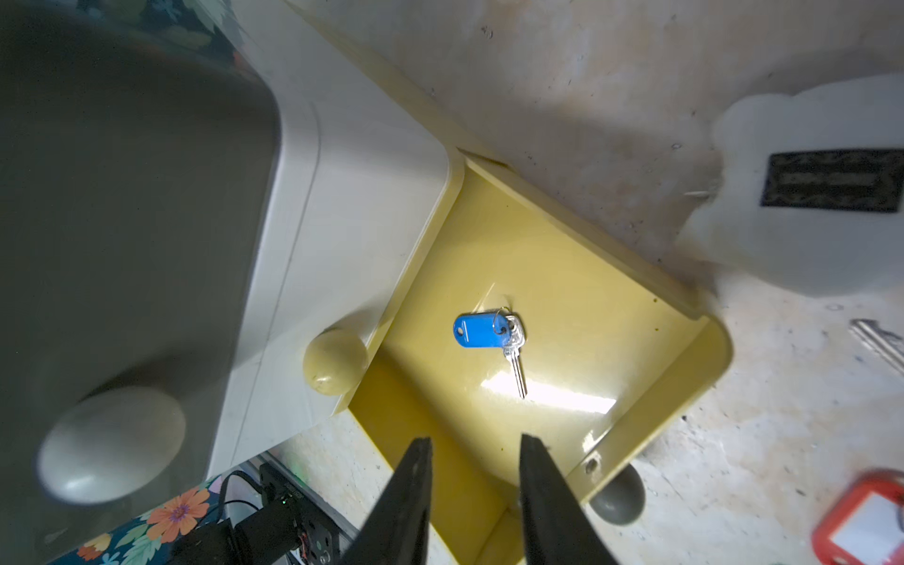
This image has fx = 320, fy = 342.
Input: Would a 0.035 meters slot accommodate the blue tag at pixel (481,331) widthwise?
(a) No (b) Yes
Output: b
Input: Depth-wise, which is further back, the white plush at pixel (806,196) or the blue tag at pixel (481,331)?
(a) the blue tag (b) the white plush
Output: a
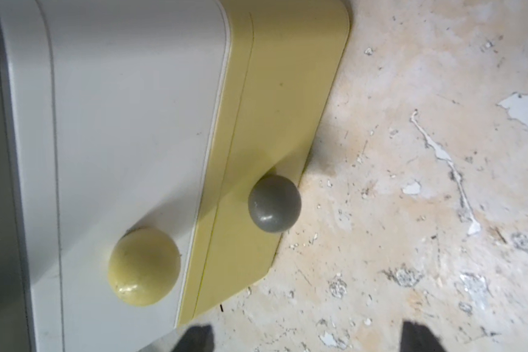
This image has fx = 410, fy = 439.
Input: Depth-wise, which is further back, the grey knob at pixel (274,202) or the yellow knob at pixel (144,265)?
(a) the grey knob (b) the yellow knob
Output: a
